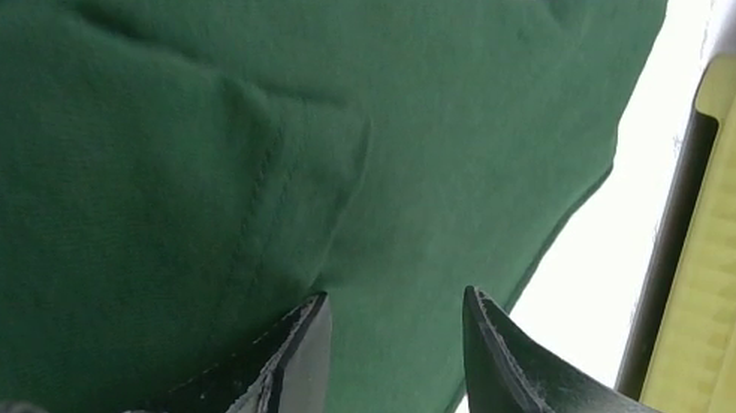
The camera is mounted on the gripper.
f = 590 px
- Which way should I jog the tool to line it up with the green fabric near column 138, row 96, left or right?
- left
